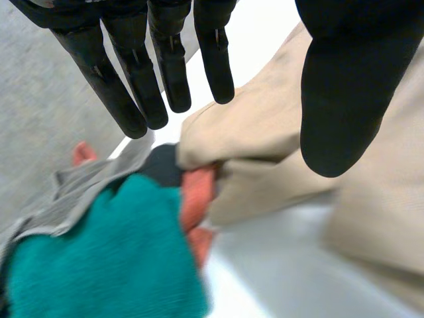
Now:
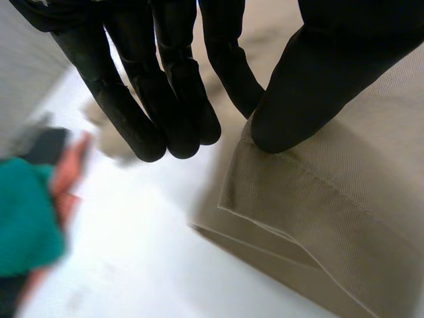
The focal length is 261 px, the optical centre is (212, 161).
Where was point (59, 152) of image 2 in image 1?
[180, 172]
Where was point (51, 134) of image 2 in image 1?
[170, 150]
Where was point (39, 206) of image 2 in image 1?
[175, 241]
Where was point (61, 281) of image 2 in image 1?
out of view
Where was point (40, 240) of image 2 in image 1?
[182, 289]
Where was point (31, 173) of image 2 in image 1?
[160, 196]
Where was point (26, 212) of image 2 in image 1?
[163, 249]
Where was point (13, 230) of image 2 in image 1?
[152, 272]
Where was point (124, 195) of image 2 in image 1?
[301, 244]
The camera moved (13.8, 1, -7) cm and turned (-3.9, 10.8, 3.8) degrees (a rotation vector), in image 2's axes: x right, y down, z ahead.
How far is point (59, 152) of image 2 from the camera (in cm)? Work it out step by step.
Match in image 1: (180, 172)
Lens distortion: small
Without the rotation = (180, 172) rotated by (3.9, -10.8, -3.8) degrees = (129, 158)
Disparity in x = 129 - 59 = 70 px
Pixels from centre = 129 - 212 = -83 px
Depth = (focal length · move right - pixels from centre · move ahead) / disparity = (261 · 13.8 - (-83) · (-7)) / 70 = (3601.8 - 581) / 70 = 3020.8 / 70 = 43.2 cm
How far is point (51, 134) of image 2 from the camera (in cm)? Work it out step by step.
Match in image 1: (170, 150)
Lens distortion: small
Without the rotation = (170, 150) rotated by (3.9, -10.8, -3.8) degrees = (116, 136)
Disparity in x = 116 - 51 = 65 px
Pixels from centre = 116 - 212 = -96 px
Depth = (focal length · move right - pixels from centre · move ahead) / disparity = (261 · 13.8 - (-96) · (-7)) / 65 = (3601.8 - 672) / 65 = 2929.8 / 65 = 45.1 cm
